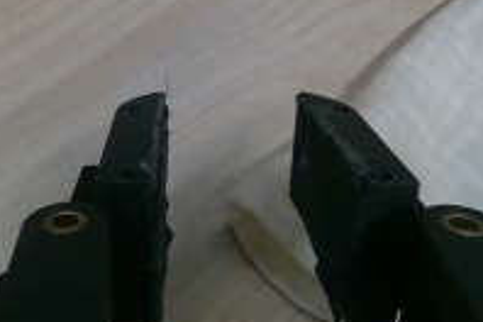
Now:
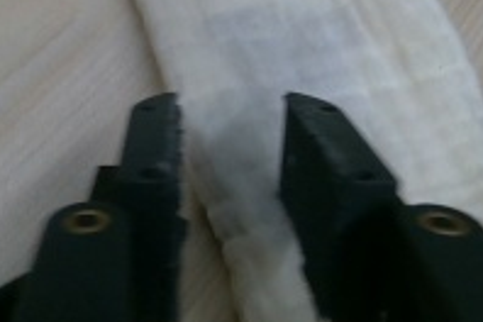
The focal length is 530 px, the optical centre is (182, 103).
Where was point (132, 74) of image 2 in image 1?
hidden
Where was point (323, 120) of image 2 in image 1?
on the gripper
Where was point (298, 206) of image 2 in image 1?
on the gripper
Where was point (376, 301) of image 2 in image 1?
on the gripper
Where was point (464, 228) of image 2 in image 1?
on the gripper
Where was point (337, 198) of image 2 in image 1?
on the gripper
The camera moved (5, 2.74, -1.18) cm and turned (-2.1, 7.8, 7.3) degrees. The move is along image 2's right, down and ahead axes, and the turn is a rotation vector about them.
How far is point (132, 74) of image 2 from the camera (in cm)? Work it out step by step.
In image 1: hidden, so can't triangulate
Depth ≈ 14.0 cm
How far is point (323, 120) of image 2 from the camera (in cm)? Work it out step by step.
In image 1: it moves with the camera, so can't triangulate
Depth ≈ 8.9 cm
